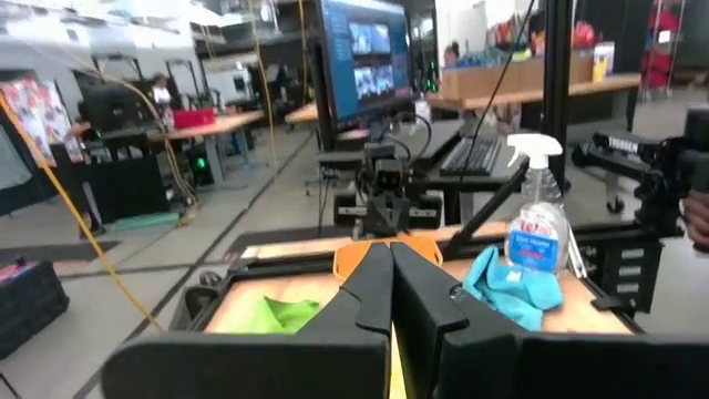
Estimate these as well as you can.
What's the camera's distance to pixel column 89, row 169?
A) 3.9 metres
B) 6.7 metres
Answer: A
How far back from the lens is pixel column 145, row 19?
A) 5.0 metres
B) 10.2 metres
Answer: A
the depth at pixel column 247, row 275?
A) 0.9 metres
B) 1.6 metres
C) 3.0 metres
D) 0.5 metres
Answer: A
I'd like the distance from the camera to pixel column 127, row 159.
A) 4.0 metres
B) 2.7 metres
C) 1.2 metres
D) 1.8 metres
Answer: A
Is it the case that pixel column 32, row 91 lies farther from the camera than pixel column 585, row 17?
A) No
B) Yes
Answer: B
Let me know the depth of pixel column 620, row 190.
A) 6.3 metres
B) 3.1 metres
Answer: B
